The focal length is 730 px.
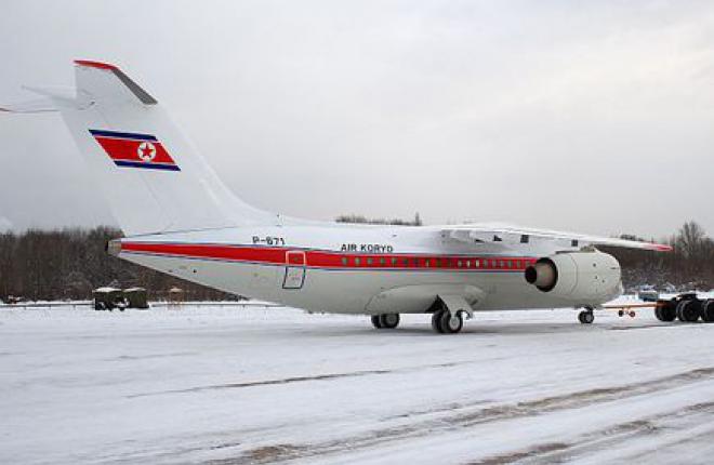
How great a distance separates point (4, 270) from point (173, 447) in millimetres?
78617

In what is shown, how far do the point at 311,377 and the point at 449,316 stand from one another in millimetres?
10220

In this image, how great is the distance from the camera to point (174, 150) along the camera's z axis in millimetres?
17031

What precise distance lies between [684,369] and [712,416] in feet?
14.7

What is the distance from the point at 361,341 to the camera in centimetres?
1758

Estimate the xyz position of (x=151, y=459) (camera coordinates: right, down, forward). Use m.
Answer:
(-1.71, 1.89, 6.05)

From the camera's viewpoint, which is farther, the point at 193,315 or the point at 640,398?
the point at 193,315

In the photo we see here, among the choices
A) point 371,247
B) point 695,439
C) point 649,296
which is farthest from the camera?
point 649,296

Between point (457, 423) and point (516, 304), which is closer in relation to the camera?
point (457, 423)

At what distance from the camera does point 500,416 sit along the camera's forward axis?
26.4ft

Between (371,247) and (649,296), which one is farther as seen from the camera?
(649,296)

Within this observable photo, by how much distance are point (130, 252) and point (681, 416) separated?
12.3 meters

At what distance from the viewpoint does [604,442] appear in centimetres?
682

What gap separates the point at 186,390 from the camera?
31.6ft

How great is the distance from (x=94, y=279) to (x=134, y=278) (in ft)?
15.7

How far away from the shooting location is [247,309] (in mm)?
36812

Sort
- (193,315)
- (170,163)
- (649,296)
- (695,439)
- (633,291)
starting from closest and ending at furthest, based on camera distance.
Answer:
(695,439) → (170,163) → (193,315) → (649,296) → (633,291)

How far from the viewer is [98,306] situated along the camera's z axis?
37.4 m

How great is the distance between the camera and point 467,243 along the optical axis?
22.1 meters

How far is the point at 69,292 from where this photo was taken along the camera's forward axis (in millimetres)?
72750

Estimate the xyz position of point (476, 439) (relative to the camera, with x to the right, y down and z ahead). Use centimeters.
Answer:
(114, 197, 694)

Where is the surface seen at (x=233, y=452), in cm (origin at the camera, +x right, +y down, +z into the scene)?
(-108, 191, 632)

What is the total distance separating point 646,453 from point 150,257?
12671mm
